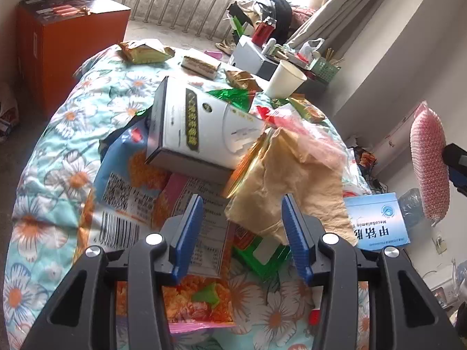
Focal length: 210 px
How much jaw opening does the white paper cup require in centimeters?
6.0 centimetres.
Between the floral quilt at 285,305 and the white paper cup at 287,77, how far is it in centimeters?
41.3 centimetres.
